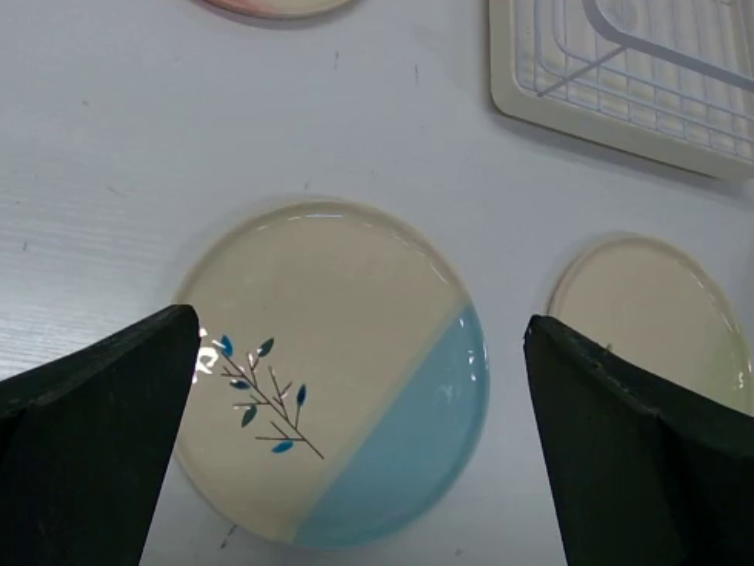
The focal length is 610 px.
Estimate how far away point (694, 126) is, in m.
0.522
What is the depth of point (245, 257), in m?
0.364
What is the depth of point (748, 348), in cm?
50.9
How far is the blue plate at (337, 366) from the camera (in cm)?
36.6
